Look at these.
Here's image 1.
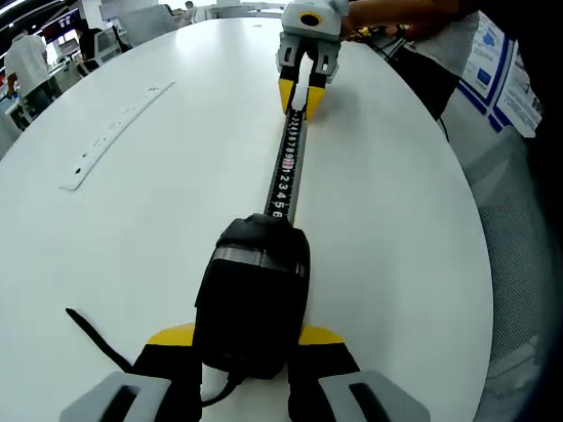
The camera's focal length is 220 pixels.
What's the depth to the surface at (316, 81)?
0.249 metres.
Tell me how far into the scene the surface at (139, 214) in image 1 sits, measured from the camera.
0.181 metres.
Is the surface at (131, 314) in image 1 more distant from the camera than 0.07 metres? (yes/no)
Yes.
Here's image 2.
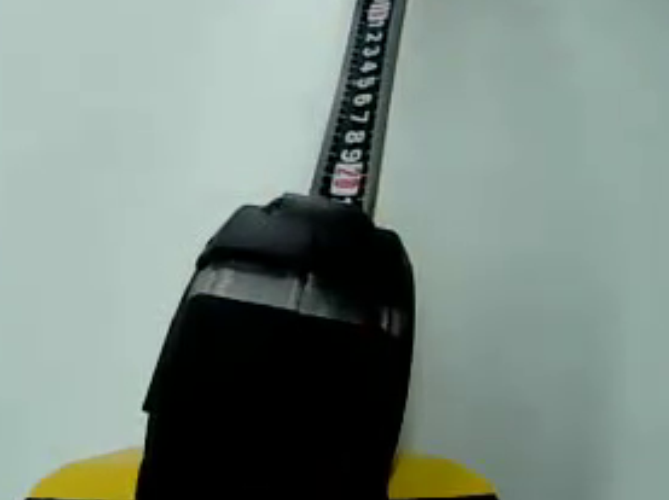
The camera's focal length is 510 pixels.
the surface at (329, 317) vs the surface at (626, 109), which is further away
The surface at (626, 109).
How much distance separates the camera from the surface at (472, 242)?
0.190 metres.
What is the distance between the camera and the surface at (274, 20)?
0.236 metres.
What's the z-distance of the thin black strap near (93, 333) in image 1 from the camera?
0.107 metres.
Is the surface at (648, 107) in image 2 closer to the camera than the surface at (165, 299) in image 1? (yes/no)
No.
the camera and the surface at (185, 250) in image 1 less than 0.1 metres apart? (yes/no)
No.
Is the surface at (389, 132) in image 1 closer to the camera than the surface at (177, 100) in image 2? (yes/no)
No.
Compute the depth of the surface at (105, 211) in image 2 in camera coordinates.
0.182 metres.
